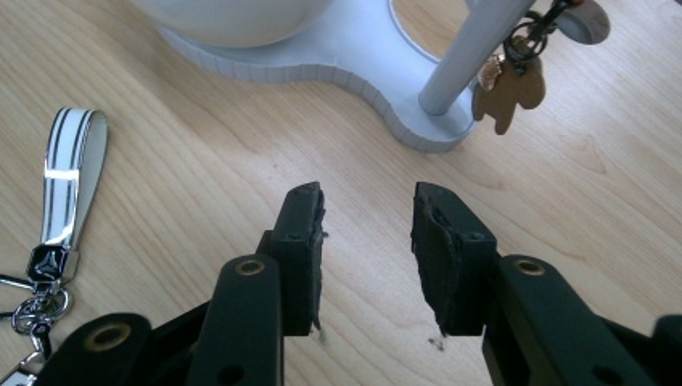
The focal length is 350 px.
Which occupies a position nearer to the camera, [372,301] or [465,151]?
[372,301]

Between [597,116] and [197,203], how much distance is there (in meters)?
0.270

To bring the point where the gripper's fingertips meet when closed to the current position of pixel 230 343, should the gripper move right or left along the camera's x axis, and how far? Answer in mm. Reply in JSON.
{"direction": "left", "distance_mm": 25}

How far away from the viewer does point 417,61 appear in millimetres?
221

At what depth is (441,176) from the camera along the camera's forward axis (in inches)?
8.44

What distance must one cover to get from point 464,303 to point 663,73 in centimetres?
30.9

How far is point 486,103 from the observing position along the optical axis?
19.4 cm

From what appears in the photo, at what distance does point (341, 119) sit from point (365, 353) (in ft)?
0.438

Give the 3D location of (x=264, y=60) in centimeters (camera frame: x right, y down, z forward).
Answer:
(-4.5, -7.8, 20.7)

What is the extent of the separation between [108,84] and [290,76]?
0.107 m

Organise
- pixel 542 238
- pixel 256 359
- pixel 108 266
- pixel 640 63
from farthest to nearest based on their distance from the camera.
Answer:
pixel 640 63, pixel 542 238, pixel 108 266, pixel 256 359

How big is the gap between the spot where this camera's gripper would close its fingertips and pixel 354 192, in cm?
9.2

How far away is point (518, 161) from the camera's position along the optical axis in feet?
0.735

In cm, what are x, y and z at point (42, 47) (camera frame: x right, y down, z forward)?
(-17.7, -8.6, 20.6)

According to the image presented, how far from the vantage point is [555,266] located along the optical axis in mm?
206

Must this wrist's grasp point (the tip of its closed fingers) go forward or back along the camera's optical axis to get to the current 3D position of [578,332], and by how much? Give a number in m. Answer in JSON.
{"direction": "back", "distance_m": 0.060}

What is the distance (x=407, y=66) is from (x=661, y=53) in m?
0.213

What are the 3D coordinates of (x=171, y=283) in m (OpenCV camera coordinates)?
(-0.086, 0.046, 0.177)

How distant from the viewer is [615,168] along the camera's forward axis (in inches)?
9.14

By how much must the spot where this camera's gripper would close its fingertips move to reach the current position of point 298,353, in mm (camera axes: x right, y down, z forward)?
(-30, 74, 62)

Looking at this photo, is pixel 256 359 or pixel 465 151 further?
pixel 465 151

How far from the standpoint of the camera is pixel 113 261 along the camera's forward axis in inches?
6.94

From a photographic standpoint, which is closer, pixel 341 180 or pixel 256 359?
pixel 256 359

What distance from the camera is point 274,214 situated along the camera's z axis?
19.3cm

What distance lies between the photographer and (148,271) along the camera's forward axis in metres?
0.177

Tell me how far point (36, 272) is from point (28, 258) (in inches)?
0.66

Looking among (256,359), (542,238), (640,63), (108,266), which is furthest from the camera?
(640,63)
